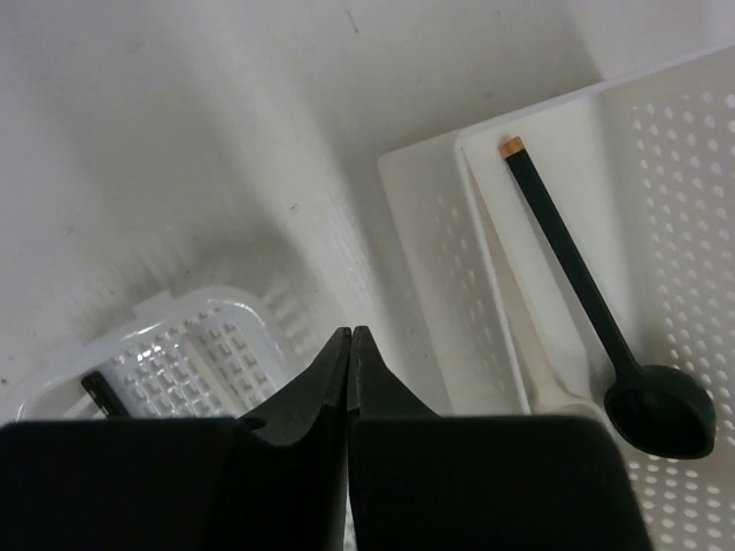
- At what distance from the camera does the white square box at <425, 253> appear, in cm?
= 20.9
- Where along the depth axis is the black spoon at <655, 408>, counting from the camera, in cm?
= 21.0
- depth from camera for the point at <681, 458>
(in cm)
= 20.3
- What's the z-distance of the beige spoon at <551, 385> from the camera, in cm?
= 23.6
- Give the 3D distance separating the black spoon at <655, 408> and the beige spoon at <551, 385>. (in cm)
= 4.7
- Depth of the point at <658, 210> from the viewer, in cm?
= 21.9
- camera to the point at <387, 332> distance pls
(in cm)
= 21.8
